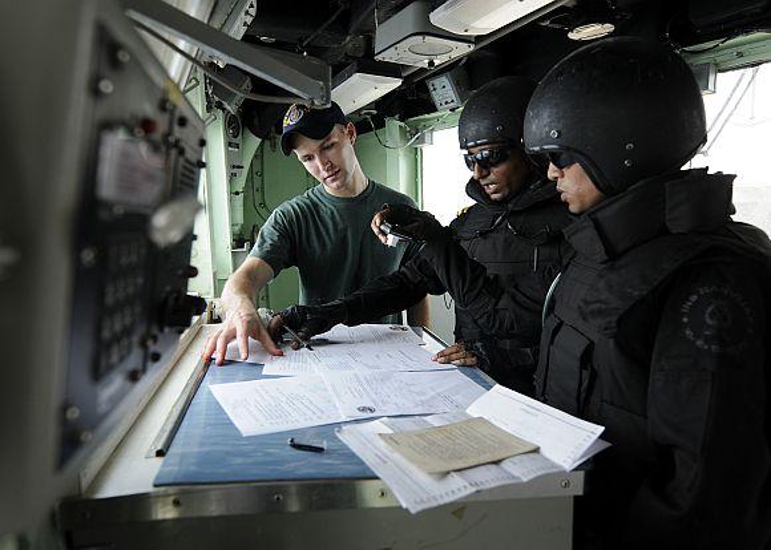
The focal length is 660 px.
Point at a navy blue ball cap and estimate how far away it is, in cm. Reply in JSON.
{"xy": [309, 124], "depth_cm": 166.7}
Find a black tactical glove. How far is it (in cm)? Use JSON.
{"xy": [416, 223], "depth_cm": 147.1}
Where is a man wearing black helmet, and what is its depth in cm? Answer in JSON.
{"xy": [487, 237], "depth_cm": 154.1}
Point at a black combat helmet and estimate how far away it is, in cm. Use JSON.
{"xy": [618, 112], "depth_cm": 111.1}
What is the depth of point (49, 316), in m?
0.508
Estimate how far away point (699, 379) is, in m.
0.909
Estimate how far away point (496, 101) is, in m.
1.544
